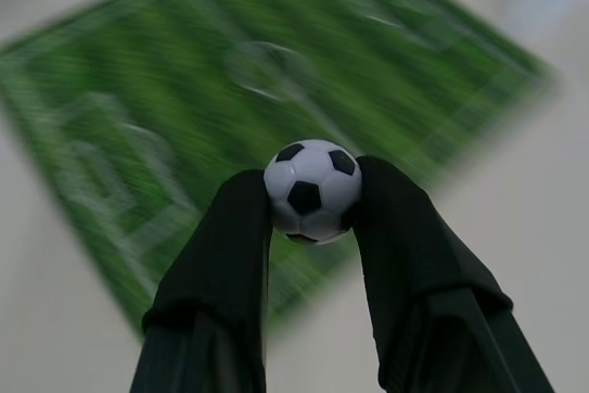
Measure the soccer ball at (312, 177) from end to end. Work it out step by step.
Physical span ≈ 2.2 cm
Edge pixels: (312, 140), (312, 243)
Apparent span = 243 - 140 = 103 px
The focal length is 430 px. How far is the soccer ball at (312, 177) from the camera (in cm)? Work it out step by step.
Distance from the camera = focal length × physical span / apparent span = 430 × 2.2 / 103 = 9.2 cm
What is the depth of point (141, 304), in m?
0.156
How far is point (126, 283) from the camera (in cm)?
16.0
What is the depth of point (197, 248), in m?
0.068
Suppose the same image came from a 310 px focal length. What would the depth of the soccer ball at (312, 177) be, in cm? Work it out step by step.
Distance from the camera = focal length × physical span / apparent span = 310 × 2.2 / 103 = 6.6 cm
